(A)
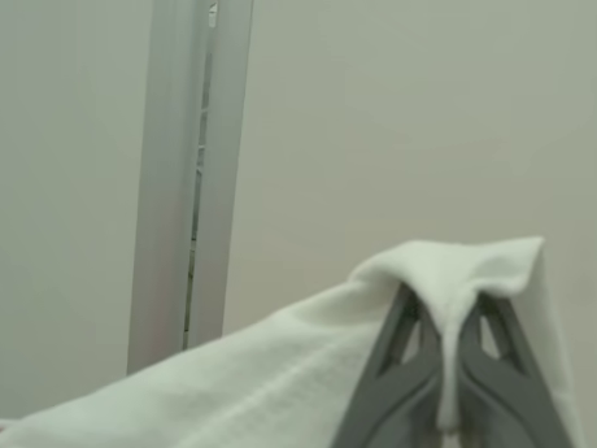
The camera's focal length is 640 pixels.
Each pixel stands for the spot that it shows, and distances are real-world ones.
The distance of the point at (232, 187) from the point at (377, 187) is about 113 mm.
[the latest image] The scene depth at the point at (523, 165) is 432 mm.
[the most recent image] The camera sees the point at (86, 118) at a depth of 545 mm.
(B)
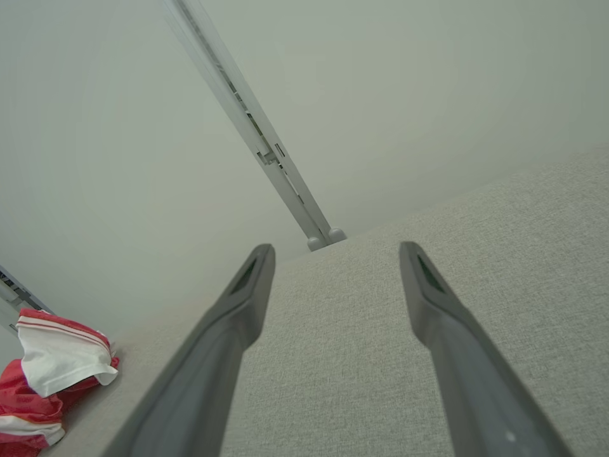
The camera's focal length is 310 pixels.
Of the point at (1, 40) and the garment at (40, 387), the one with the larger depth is the point at (1, 40).
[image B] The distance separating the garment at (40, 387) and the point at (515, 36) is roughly 976 mm.
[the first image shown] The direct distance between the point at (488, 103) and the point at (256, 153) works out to 178 mm.
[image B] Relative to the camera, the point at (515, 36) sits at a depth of 574 mm.
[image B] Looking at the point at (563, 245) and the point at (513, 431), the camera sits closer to the point at (513, 431).
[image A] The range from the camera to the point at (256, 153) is 499 mm.
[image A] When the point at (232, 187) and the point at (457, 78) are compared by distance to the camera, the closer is the point at (457, 78).
